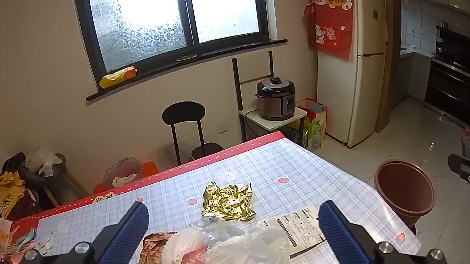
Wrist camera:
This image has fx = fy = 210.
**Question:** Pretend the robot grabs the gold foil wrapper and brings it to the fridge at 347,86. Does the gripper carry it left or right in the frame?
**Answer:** right

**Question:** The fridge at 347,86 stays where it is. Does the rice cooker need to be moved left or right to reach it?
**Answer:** right

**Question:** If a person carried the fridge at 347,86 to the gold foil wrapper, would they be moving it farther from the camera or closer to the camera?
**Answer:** closer

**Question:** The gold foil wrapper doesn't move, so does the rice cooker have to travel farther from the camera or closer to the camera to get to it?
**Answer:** closer

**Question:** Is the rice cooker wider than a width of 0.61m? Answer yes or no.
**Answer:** no

